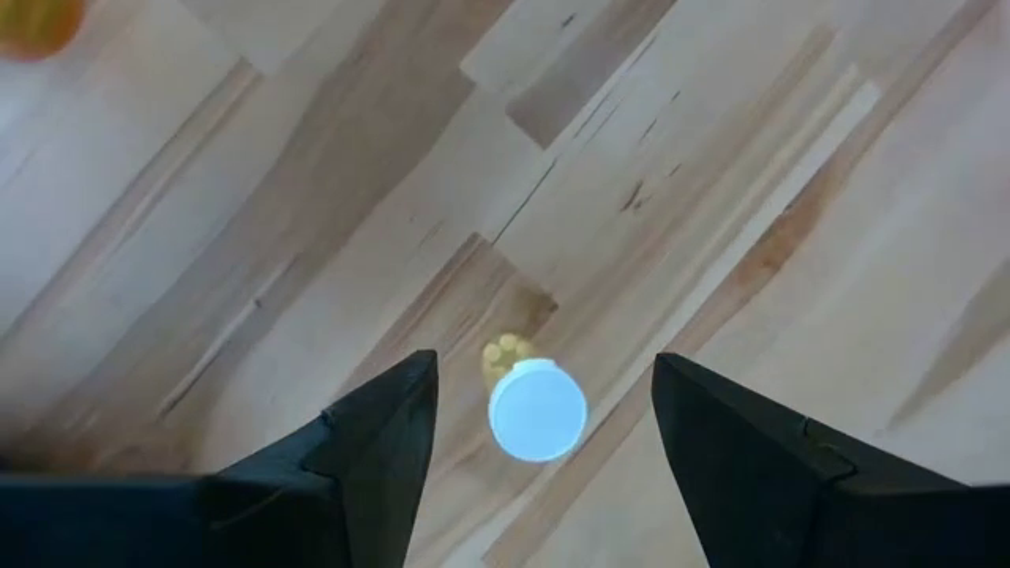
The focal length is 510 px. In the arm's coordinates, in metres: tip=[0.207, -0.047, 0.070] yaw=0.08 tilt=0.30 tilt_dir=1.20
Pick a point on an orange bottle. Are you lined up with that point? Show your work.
Orange bottle: at (48, 29)
Where the gripper would land: (502, 316)
Gap right in the picture ≈ -0.154 m
Gap up in the picture ≈ 0.102 m
Picture right, in the arm's axes = (cos(yaw), sin(yaw)) = (cos(0.08), sin(0.08)) = (0.997, 0.080)
Picture up, in the arm's axes = (-sin(yaw), cos(yaw)) = (-0.080, 0.997)
Move = gap right × picture right + gap up × picture up = -0.154 × (0.997, 0.080) + 0.102 × (-0.080, 0.997) = (-0.162, 0.089) m
New position = tip + move = (0.207, -0.047) + (-0.162, 0.089) = (0.045, 0.042) m
Length of the move = √((-0.162)² + 0.089²) = 0.185 m
Lined up (within 0.02 m)? 0.185 ≥ 0.02, so no
